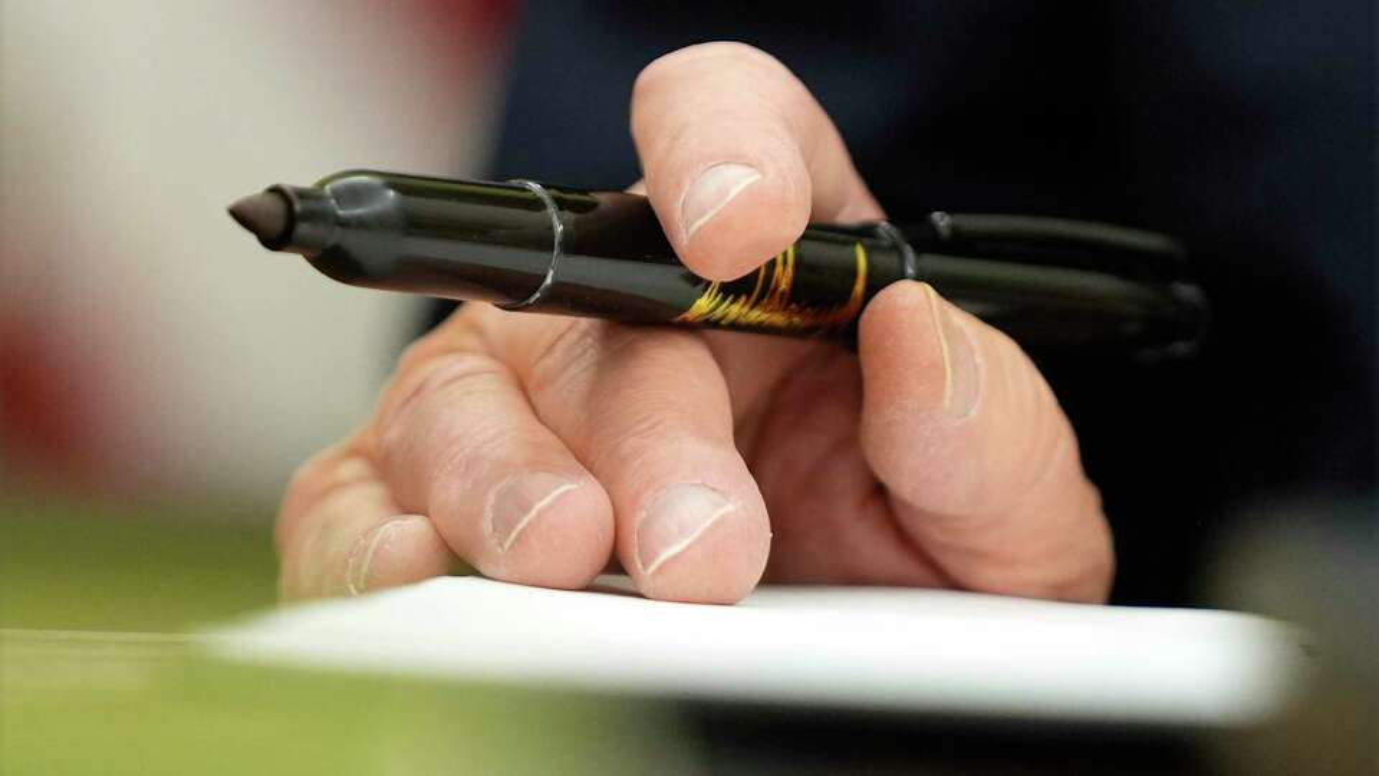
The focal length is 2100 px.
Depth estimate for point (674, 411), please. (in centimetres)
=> 32.6 cm from the camera.
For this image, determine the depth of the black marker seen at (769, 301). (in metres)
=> It's roughly 0.330 m from the lens.
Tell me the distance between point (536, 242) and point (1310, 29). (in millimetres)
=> Roughly 201 mm.
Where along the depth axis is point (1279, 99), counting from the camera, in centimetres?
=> The camera is 42.5 cm from point (1279, 99).
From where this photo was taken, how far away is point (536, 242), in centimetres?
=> Close to 29.7 cm.
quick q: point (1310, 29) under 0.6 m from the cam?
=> Yes.
